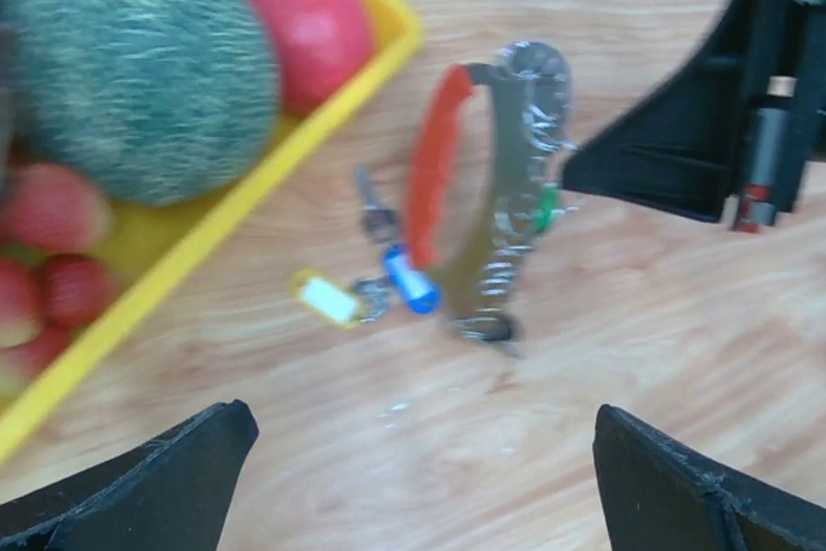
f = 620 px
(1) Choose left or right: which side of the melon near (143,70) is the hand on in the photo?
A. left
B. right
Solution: B
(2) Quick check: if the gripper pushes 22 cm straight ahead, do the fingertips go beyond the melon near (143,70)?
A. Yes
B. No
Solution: A
